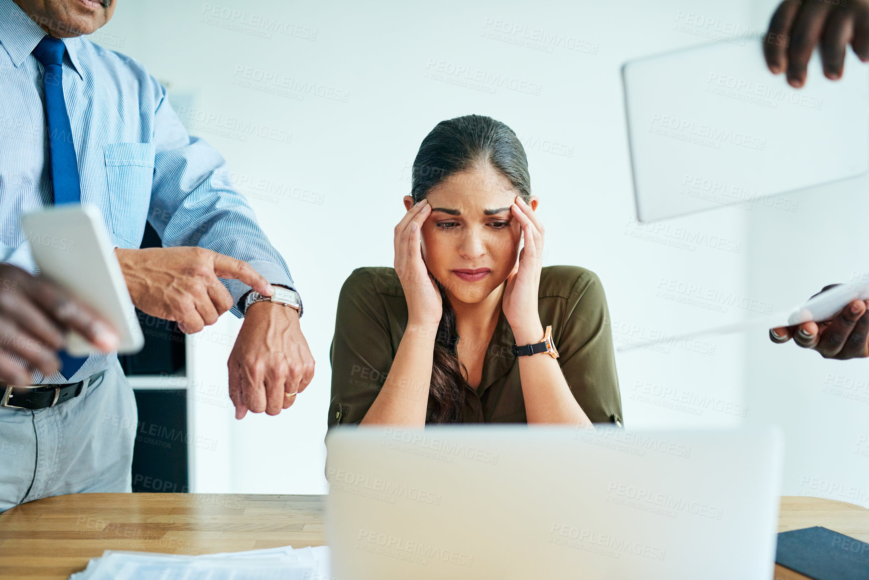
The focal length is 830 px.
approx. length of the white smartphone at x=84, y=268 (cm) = 15
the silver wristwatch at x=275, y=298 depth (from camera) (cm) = 106
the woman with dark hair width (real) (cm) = 41
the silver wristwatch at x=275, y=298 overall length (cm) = 7
